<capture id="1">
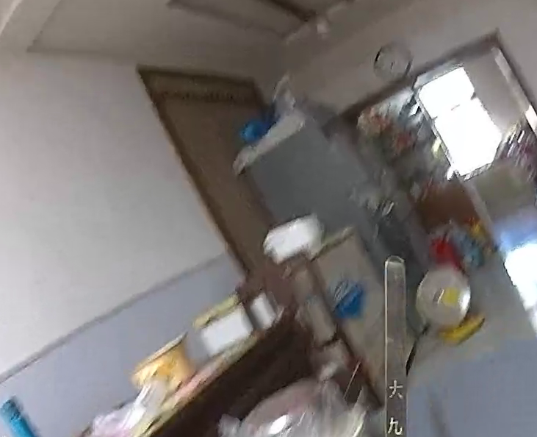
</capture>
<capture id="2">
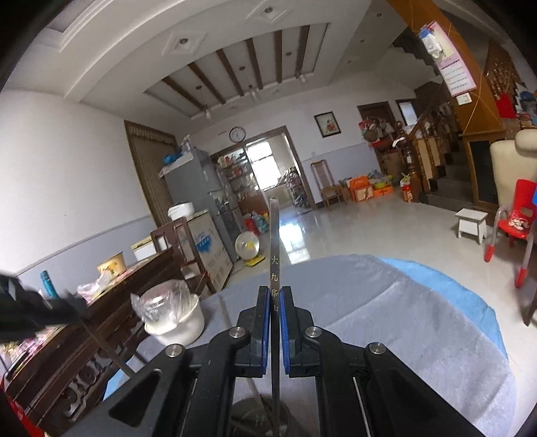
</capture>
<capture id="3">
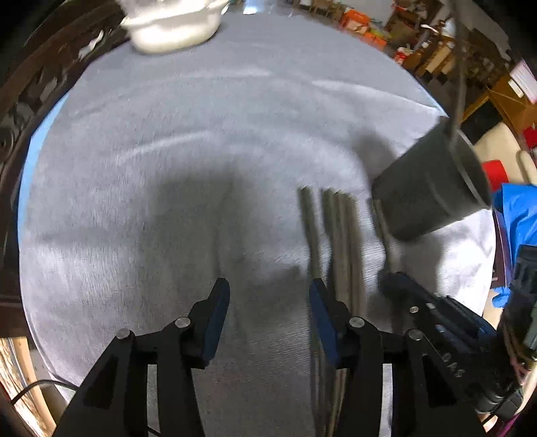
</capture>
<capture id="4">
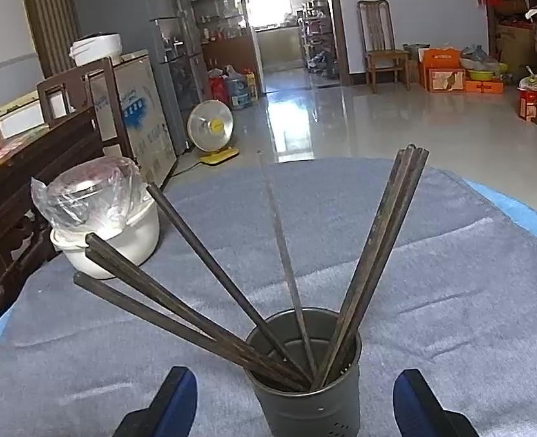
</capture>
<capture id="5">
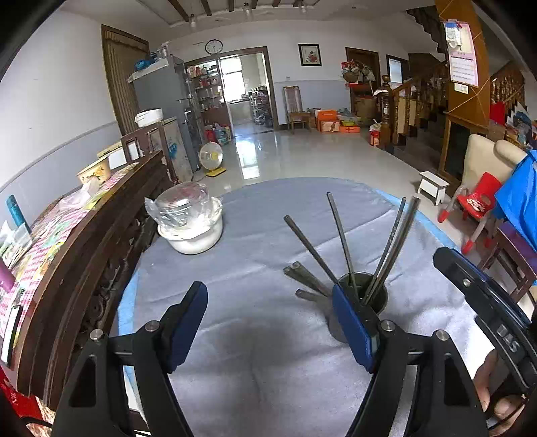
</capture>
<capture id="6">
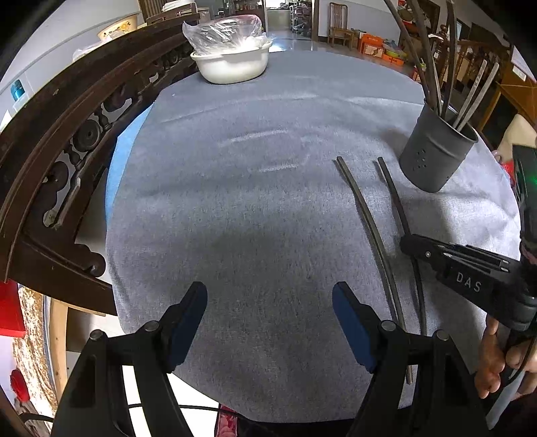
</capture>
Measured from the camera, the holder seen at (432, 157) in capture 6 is 17 centimetres away.
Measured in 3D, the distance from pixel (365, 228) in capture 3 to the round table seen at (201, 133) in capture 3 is 16 centimetres.
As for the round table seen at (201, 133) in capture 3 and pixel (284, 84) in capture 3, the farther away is pixel (284, 84) in capture 3.
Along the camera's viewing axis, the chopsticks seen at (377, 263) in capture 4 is 25 centimetres out.
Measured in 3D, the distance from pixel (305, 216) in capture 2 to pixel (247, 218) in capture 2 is 124 centimetres.
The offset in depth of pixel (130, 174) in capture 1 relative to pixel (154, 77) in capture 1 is -64 centimetres.
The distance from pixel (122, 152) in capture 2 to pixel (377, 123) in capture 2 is 516 centimetres.
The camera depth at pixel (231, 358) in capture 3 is 12 centimetres.
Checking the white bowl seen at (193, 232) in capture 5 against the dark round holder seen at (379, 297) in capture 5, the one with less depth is the dark round holder.
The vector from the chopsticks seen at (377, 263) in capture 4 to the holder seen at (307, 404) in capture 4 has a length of 10 centimetres.
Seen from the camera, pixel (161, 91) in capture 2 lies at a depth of 220 centimetres.
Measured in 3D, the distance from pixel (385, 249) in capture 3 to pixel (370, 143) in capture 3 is 12 centimetres.
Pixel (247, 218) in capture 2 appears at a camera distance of 430 centimetres.
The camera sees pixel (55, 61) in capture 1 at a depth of 251 centimetres.
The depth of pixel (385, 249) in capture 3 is 16 centimetres.
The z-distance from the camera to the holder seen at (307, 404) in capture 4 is 23 centimetres.
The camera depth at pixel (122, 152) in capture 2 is 200 centimetres.
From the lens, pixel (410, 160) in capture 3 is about 13 centimetres away.
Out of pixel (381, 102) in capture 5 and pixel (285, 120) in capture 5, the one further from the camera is pixel (285, 120) in capture 5.
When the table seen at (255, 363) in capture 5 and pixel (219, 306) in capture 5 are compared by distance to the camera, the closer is the table seen at (255, 363) in capture 5.
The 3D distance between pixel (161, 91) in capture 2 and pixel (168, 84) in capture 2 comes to 22 centimetres.
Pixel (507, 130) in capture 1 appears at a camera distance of 423 centimetres.
